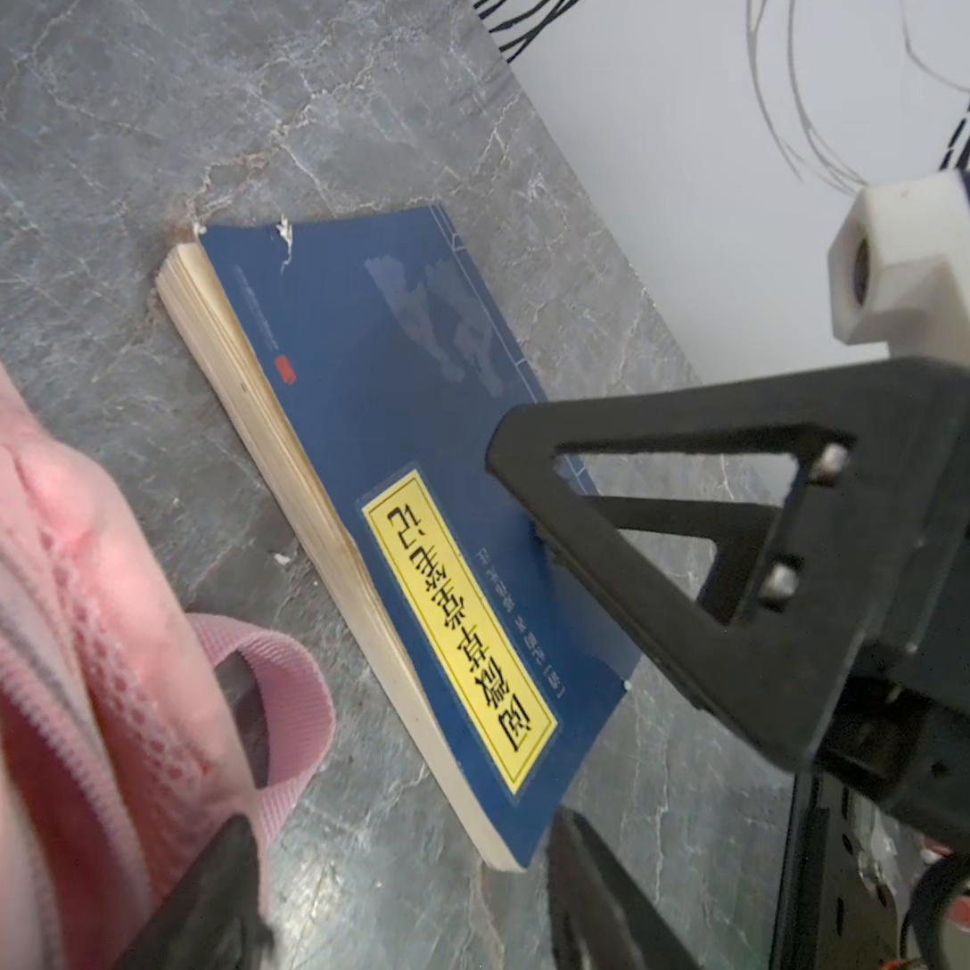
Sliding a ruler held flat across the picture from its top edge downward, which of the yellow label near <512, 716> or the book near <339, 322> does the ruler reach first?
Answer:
the book
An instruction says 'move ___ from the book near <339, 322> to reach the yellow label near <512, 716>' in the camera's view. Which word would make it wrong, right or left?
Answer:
left
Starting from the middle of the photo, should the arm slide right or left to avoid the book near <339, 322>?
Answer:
right
